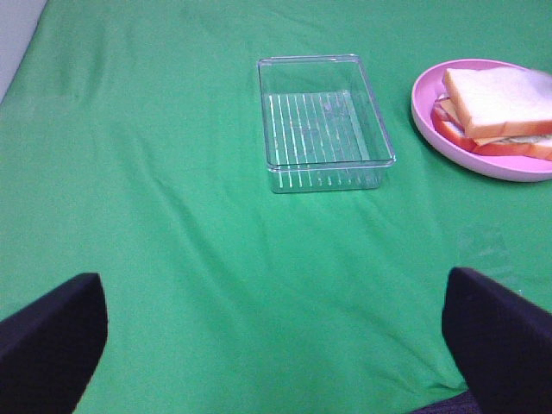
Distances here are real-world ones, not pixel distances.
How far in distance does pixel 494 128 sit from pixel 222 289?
13.55 inches

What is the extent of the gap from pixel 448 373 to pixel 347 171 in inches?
7.97

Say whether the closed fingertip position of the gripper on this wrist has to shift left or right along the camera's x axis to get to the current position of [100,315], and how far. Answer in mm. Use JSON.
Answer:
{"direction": "left", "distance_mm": 47}

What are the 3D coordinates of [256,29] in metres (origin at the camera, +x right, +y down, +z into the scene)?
(-0.028, -0.250, 0.677)

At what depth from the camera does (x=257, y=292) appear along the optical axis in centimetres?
38.9

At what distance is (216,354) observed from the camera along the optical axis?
1.159 ft

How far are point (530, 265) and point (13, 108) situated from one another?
0.616m

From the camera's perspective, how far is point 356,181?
46.4cm

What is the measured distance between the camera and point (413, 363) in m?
0.353

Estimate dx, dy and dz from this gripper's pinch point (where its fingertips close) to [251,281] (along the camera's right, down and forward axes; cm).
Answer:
(-2.1, 5.5, 27.5)

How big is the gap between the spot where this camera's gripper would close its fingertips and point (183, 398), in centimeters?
25.8

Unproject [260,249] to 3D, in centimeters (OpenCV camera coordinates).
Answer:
(-1.4, 6.1, 41.7)

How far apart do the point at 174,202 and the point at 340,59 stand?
282 millimetres

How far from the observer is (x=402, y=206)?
45.7 centimetres

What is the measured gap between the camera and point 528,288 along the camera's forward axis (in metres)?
0.399

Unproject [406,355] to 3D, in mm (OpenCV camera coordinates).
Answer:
(110, 139, 357)

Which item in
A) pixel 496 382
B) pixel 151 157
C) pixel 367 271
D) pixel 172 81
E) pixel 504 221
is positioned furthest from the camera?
pixel 172 81

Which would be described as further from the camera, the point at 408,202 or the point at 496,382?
the point at 408,202

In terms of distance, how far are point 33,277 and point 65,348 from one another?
1.131ft

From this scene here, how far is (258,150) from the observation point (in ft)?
1.659

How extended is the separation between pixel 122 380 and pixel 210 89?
37.4cm

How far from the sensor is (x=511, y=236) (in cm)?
43.5

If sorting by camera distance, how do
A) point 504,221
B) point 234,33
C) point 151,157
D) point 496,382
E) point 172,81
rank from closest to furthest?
point 496,382 < point 504,221 < point 151,157 < point 172,81 < point 234,33

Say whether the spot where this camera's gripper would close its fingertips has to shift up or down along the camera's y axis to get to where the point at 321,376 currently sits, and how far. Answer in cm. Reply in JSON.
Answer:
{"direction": "down", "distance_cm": 11.9}

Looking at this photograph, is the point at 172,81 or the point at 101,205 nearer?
the point at 101,205

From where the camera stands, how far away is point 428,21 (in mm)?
704

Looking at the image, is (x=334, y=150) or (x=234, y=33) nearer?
(x=334, y=150)
